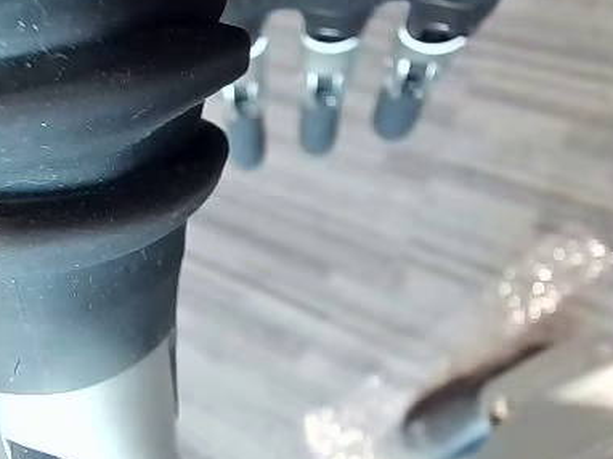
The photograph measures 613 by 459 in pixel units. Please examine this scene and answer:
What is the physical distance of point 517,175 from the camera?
574 millimetres

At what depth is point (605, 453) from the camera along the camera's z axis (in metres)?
0.215

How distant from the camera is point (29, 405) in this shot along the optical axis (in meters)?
0.085

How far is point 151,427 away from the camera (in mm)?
101

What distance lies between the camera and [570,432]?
0.245 metres

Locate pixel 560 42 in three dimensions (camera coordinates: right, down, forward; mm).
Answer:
(293, -218, 579)

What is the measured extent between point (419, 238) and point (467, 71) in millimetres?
212

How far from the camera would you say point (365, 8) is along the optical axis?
105 mm

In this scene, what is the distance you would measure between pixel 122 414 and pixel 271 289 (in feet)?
1.772

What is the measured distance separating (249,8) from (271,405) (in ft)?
1.908

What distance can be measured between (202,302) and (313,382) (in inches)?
6.95

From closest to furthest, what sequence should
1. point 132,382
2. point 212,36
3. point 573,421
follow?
point 212,36 < point 132,382 < point 573,421

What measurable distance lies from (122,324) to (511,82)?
60.5cm

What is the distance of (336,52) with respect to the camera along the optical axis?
0.142m

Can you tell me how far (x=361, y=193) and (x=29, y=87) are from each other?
57.5 centimetres

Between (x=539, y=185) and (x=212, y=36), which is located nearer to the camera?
(x=212, y=36)

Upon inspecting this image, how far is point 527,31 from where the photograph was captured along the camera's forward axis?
23.19 inches

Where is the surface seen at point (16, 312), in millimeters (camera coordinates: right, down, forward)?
(-44, 13, 70)

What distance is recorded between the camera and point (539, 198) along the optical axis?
1.857 ft

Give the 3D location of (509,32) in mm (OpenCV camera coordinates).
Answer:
(242, -237, 593)

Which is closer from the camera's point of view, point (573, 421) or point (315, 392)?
point (573, 421)

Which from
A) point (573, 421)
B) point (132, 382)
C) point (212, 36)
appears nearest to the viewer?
point (212, 36)

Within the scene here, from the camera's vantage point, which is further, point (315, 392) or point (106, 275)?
point (315, 392)
